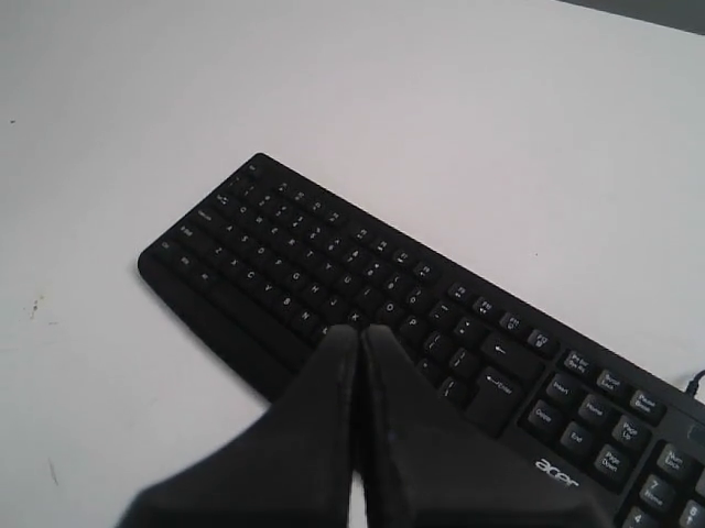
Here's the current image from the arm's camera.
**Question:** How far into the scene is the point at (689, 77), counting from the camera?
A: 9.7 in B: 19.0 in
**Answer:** B

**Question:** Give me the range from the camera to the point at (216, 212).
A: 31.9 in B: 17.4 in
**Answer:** B

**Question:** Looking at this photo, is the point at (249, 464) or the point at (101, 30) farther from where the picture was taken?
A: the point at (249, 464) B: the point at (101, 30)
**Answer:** B

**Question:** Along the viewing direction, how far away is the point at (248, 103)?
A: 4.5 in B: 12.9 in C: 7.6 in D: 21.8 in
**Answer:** D

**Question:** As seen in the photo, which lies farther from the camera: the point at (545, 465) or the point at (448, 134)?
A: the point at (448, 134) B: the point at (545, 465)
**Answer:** A

